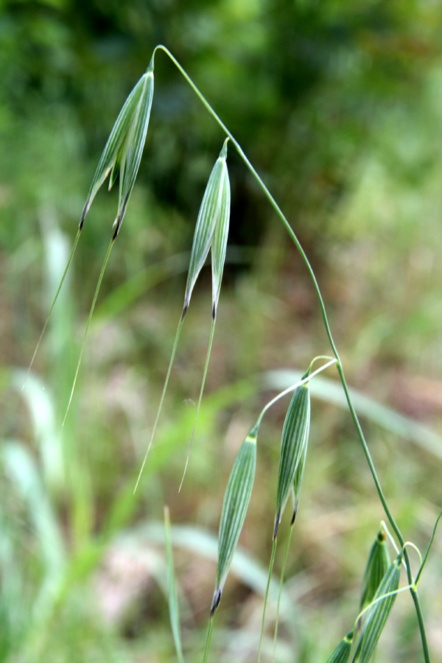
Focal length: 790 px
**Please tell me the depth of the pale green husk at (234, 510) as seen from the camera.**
Depth: 10 cm.

